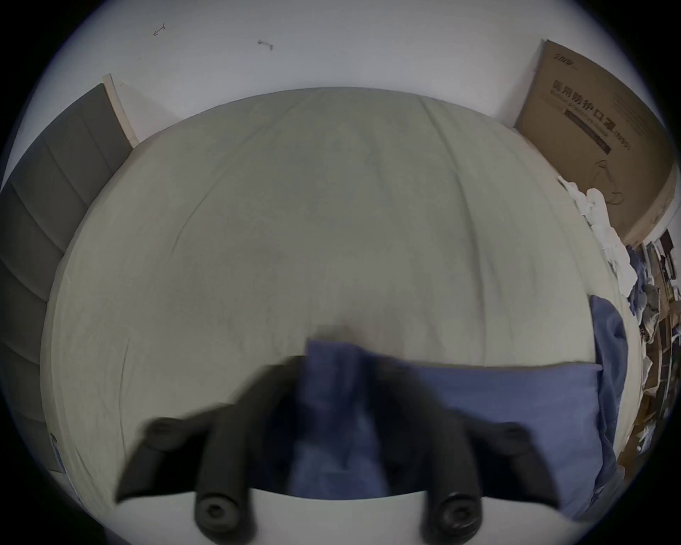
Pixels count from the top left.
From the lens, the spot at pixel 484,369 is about 10.5 cm away.
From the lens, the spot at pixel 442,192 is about 17.7 cm away.
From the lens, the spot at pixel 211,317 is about 11.6 cm away.
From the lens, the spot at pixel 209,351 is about 10.5 cm away.
